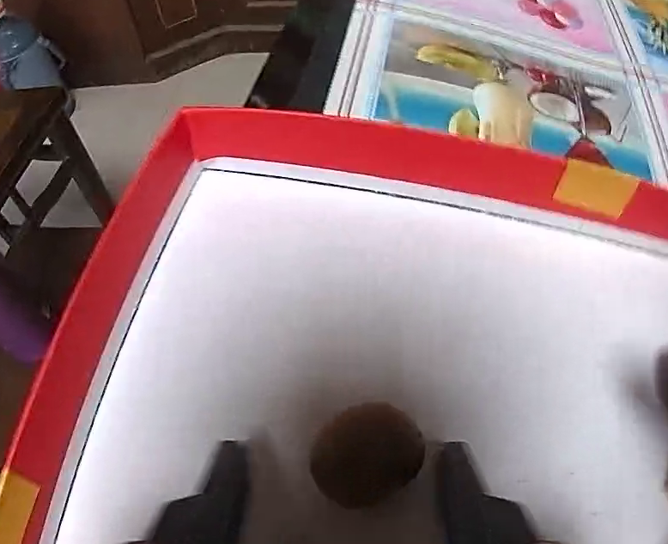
**Question:** Which is the more faraway one, point (256,455) or point (252,199)?
**Answer:** point (252,199)

**Question:** How far off is point (490,56) from whoever took this picture (centimeters)? Round it. Say it as you would aloud.
**Answer:** twenty-three centimetres

**Question:** What's the depth to point (83,256) (centimeters)? Round it. Say it as you would aloud.
**Answer:** fifty-one centimetres

**Question:** Say how far point (308,523) is from point (415,119). Use centimeters. Round it. Say it as you would aloud.
**Answer:** fifteen centimetres

**Question:** What distance is there between point (83,256) and point (633,467) (centimeters)? Round it. Say it as you would aloud.
**Answer:** fifty-three centimetres

**Question:** Does point (633,467) sit beyond the 7.8 centimetres mark from the camera? Write 1 for yes and 0 for no.
**Answer:** 1

**Question:** Can you tell how far point (415,119) is from the camera (centimeters)? Round it. Say it as you would aloud.
**Answer:** twenty centimetres

**Question:** Along the viewing direction, how far away is point (308,523) (centimeters)? Round it. Say it as you would aloud.
**Answer:** twelve centimetres

